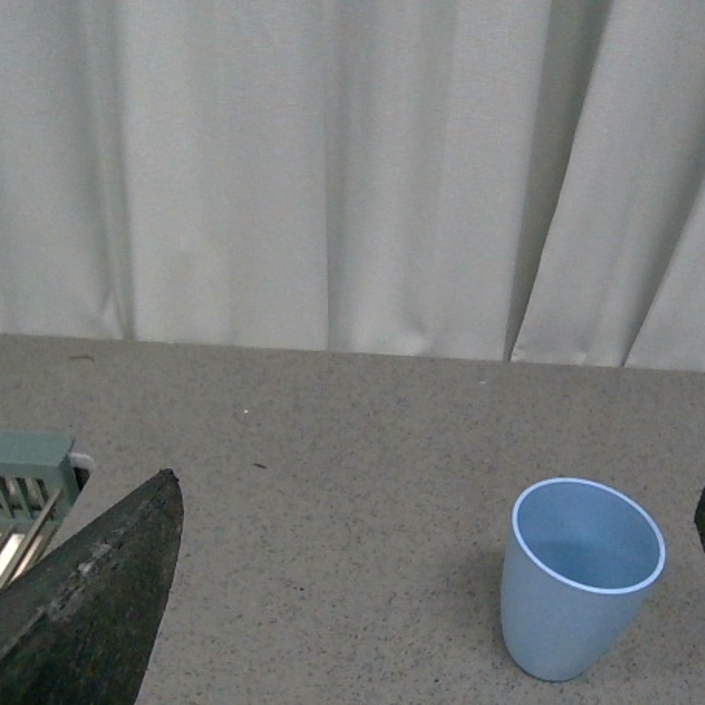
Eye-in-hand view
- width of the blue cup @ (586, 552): 72 mm
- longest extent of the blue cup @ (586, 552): 114 mm
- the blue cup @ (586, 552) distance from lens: 371 mm
